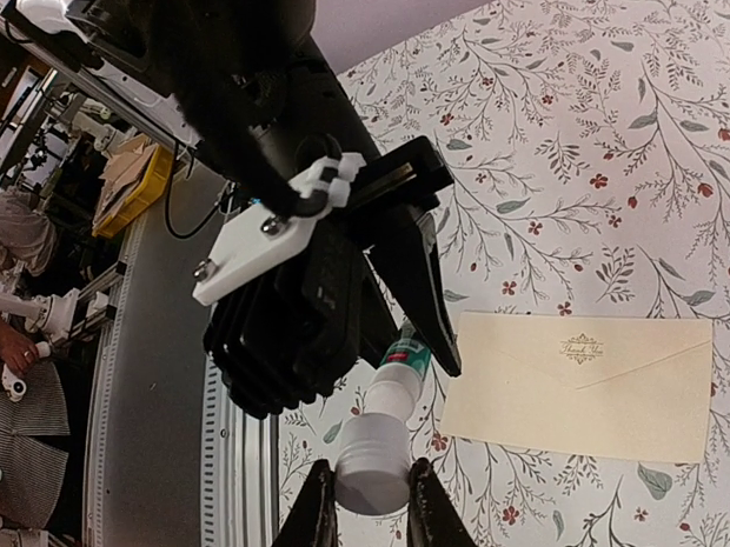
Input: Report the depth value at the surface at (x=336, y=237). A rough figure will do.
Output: approx. 4 inches
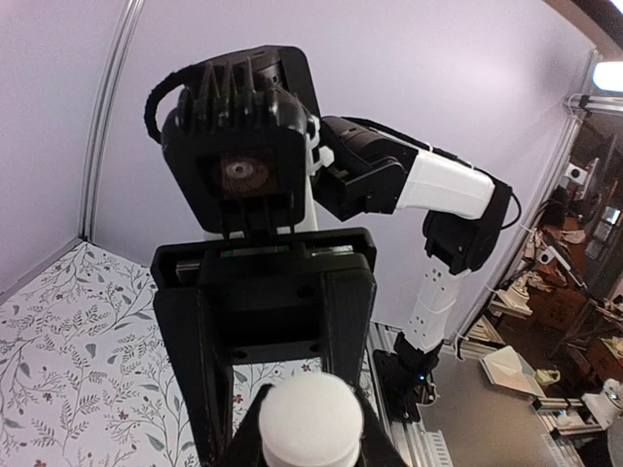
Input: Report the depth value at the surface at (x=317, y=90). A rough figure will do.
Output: approx. 24 inches
